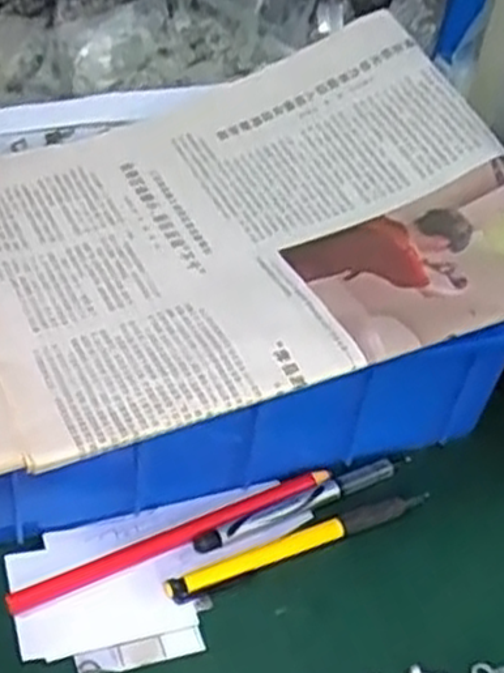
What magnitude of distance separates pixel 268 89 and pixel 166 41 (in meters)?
1.465

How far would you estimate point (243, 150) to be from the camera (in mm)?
457

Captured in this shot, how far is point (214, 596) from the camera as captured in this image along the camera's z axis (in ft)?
1.293

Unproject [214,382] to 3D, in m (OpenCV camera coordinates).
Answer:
(-0.014, 0.018, 0.352)

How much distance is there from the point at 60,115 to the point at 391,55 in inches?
6.98

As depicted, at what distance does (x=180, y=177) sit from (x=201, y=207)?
0.025 meters

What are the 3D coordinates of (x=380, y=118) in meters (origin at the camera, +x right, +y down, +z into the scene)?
(0.061, -0.103, 0.454)

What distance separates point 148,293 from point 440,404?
16.0 centimetres

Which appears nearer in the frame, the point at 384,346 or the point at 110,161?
the point at 384,346

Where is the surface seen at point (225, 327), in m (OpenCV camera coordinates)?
(-0.011, -0.004, 0.376)

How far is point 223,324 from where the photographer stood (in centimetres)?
37.8

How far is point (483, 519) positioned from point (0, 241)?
26.5 centimetres

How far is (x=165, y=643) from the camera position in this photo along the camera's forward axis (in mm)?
376

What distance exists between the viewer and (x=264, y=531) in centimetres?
41.9

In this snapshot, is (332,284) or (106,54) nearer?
(332,284)

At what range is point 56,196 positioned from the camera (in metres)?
0.440

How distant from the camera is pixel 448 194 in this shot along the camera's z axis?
1.408 ft

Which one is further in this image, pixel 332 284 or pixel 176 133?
pixel 176 133

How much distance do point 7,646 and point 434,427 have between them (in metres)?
0.234

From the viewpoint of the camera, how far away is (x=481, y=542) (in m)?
0.435

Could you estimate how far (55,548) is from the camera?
15.93 inches

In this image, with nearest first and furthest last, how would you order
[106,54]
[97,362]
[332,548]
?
[97,362] < [332,548] < [106,54]

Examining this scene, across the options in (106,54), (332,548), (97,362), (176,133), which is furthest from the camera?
(106,54)
